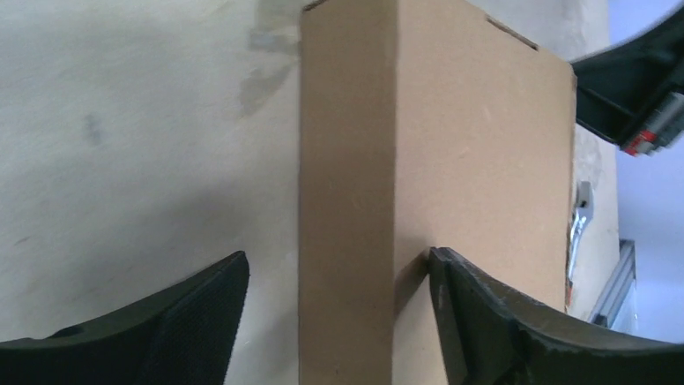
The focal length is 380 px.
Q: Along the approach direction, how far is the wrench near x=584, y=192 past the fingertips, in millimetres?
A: 218 mm.
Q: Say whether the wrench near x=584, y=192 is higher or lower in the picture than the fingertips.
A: Higher.
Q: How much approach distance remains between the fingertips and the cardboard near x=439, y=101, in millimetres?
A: 50 mm.
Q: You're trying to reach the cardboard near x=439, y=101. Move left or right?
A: Right.
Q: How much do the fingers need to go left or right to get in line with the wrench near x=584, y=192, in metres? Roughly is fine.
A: 0.27 m right.
